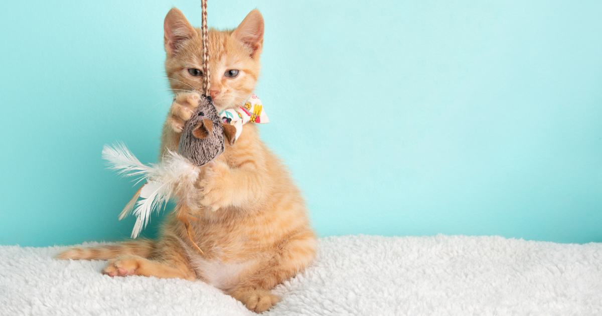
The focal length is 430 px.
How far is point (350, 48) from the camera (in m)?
0.509
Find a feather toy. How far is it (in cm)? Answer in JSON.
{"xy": [172, 165], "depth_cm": 30.2}
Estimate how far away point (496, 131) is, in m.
0.537
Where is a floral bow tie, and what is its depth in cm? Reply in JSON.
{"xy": [245, 114], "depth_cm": 37.1}
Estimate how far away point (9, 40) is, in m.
0.442
